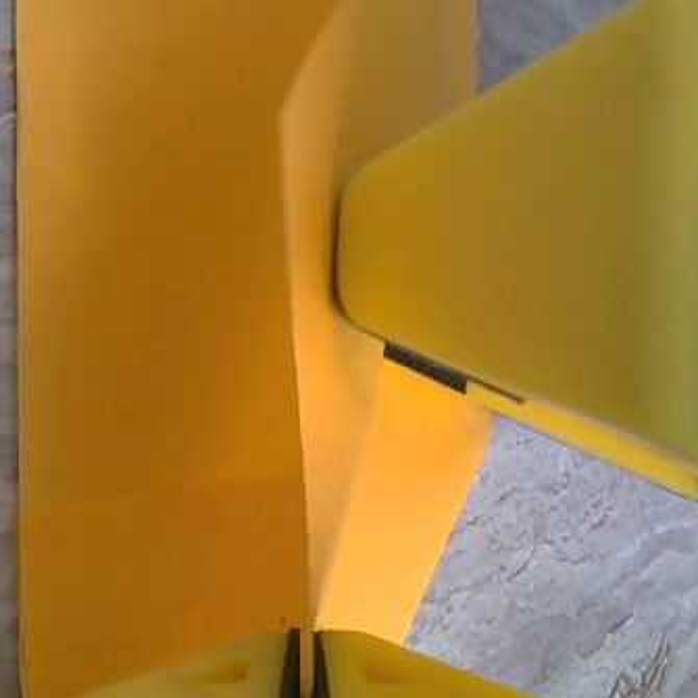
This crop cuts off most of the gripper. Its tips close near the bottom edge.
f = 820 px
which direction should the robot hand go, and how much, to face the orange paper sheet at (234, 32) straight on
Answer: 10 mm to the left, 65 mm up.
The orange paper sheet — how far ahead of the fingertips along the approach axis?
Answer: 56 mm.
